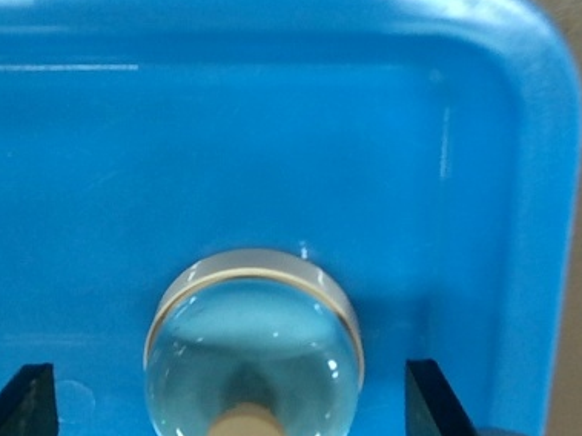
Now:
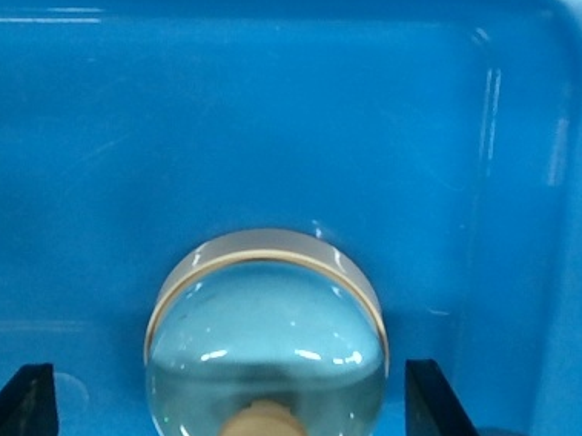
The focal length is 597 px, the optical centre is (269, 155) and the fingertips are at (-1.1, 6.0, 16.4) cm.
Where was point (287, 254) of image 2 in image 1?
[272, 272]
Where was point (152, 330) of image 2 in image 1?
[151, 340]
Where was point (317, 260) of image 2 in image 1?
[299, 278]
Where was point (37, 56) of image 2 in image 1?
[47, 98]
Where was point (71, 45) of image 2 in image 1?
[77, 89]
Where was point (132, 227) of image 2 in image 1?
[133, 248]
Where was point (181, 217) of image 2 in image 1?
[178, 238]
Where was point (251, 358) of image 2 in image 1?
[237, 365]
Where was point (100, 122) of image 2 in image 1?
[103, 155]
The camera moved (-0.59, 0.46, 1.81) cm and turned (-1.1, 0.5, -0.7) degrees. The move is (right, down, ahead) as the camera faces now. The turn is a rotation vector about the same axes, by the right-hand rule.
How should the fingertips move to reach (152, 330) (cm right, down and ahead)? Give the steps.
Same point in image 1: (151, 340)
Lens distortion: small
With the camera's turn undone = (151, 340) rotated by (1.1, -0.5, 0.7) degrees = (144, 326)
Disparity in x = 144 - 152 = -8 px, too small to triangulate
Estimated depth ≈ 14.9 cm
Right of the camera = (x - centre x) × depth / focal length = (152 - 269) × 14.9 / 597 = -2.9 cm
Down from the camera = (y - centre y) × depth / focal length = (330 - 155) × 14.9 / 597 = 4.4 cm
From the fingertips = (right, down, depth) - fingertips = (-2.9, 4.4, 14.9) - (-1.1, 6.0, 16.4) = (-1.8, -1.6, -1.5) cm
If I closed now, would that point be between the fingertips? maybe
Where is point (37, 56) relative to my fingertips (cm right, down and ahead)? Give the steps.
Same point in image 1: (47, 98)
Lens distortion: small
With the camera's turn undone = (47, 98) rotated by (1.1, -0.5, 0.7) degrees = (41, 83)
Disparity in y = 83 - 56 = 27 px
Pixels from centre = 83 - 155 = -72 px
Depth = (focal length × move down - pixels from centre × move ahead) / disparity = (597 × 0.46 - (-72) × 1.81) / 27 = (274.62 - (-130.32)) / 27 = 404.94 / 27 = 15.0 cm
Right of the camera = (x - centre x) × depth / focal length = (37 - 269) × 15.0 / 597 = -5.8 cm
Down from the camera = (y - centre y) × depth / focal length = (56 - 155) × 15.0 / 597 = -2.5 cm
From the fingertips = (right, down, depth) - fingertips = (-5.8, -2.5, 15.0) - (-1.1, 6.0, 16.4) = (-4.7, -8.5, -1.4) cm
If I closed now, would that point be between the fingertips? no
